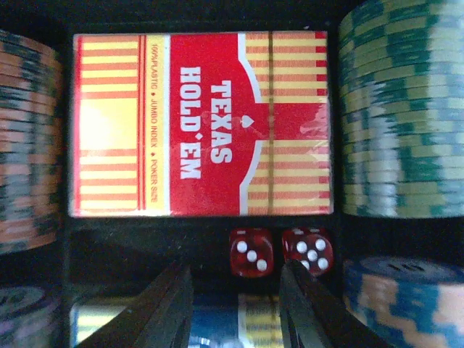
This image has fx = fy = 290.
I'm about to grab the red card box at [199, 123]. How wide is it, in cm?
Approx. 8.9 cm.
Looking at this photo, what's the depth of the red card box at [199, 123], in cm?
Approx. 9.9 cm.
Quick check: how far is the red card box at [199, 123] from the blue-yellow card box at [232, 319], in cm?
Approx. 6.9 cm.
